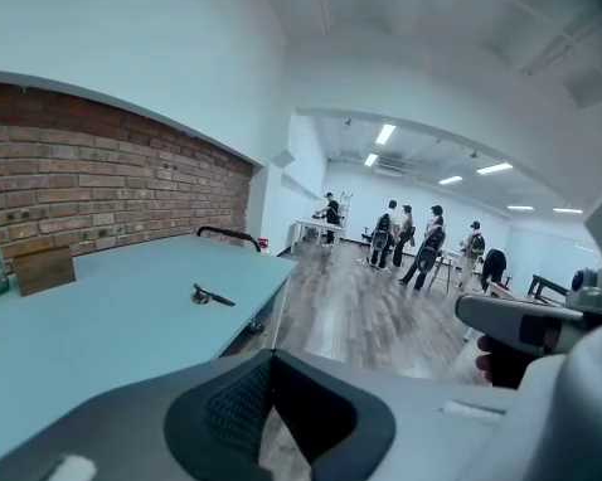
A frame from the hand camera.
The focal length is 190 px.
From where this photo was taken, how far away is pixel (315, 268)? 3.45m
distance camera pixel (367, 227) 6.05m
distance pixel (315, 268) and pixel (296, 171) 1.73m
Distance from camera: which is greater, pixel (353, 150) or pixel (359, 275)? pixel (353, 150)
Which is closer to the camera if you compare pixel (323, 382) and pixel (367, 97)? pixel (323, 382)
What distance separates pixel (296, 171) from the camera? 3.14m
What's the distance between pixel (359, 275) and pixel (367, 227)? 2.86m
